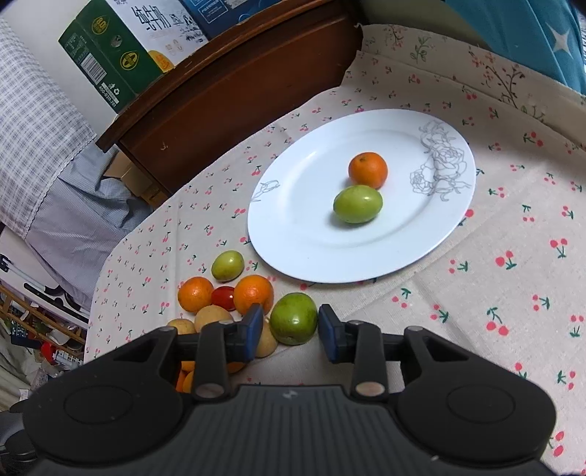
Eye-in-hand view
Is the red tomato at (222, 296) down or up from the green fruit at (357, 204), going by the image?
Options: down | up
down
Toward which side of the frame must the green fruit at (357, 204) be moved to get to the red tomato at (222, 296)? Say left or right.
Options: right | left
left
For grasp planning: is the width of the green fruit at (357, 204) less than 6.4 centimeters?
Options: Yes | No
Yes
Toward the red tomato at (222, 296), how far does the white plate at (296, 232) need to go in each camera direction: left/right, up/down, forward/back?
Options: 6 centimeters left, 5 centimeters up and 1 centimeter back | 6 centimeters right, 5 centimeters down and 1 centimeter back | 6 centimeters right, 5 centimeters up and 1 centimeter back | 6 centimeters left, 5 centimeters down and 1 centimeter back
6 centimeters left, 5 centimeters down and 1 centimeter back
